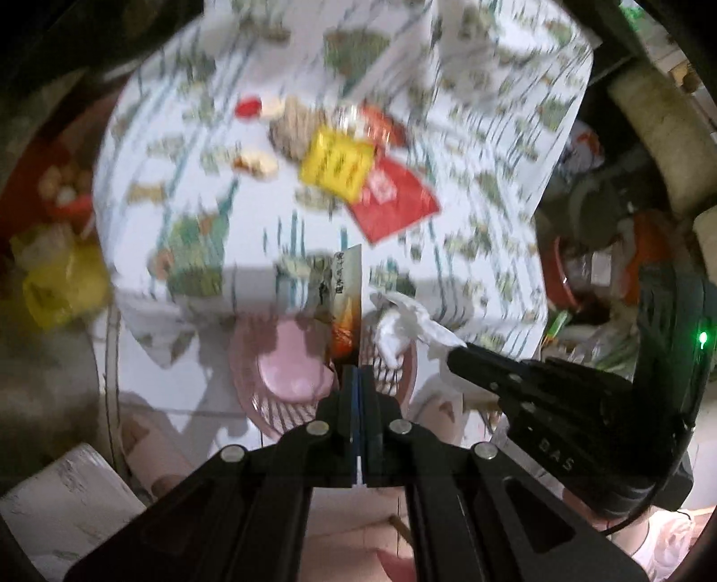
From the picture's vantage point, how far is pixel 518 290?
0.33 meters

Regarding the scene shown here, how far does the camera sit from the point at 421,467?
61 millimetres

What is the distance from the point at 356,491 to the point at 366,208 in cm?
56.6

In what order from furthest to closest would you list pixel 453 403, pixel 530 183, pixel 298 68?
pixel 453 403, pixel 530 183, pixel 298 68

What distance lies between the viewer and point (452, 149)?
0.36m

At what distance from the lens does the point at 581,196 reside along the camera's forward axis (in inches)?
19.59

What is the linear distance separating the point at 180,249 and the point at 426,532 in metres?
0.22

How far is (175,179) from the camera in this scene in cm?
18.4

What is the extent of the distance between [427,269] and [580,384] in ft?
0.59

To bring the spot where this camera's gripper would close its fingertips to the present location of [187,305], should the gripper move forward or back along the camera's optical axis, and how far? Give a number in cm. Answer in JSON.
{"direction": "forward", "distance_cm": 4.9}

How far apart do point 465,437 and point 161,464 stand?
0.69 meters

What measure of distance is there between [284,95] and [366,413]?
33.1 centimetres

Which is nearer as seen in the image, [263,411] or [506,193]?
[263,411]

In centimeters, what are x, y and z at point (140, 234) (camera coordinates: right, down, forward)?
(-17.1, -5.3, 16.2)

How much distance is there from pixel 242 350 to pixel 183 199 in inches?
7.26

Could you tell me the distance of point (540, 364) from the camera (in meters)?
0.15

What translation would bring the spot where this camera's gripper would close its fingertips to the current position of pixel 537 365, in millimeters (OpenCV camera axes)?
(117, 7, 16)

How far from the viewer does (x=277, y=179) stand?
0.738 ft

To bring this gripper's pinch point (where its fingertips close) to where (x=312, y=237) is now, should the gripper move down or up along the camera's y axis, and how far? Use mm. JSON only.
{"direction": "up", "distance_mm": 88}

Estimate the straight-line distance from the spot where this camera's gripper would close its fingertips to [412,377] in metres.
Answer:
0.26

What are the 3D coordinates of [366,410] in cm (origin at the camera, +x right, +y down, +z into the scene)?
(0.3, 3.8, 9.1)

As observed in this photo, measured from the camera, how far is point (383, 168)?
0.821 feet

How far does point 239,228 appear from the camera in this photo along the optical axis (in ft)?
0.66

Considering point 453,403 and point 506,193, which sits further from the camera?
point 453,403

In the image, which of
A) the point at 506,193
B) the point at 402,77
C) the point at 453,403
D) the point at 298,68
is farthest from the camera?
the point at 453,403

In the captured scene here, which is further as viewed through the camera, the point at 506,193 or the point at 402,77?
the point at 506,193

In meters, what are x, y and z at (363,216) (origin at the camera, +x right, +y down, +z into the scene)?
(0.006, -0.079, 0.244)
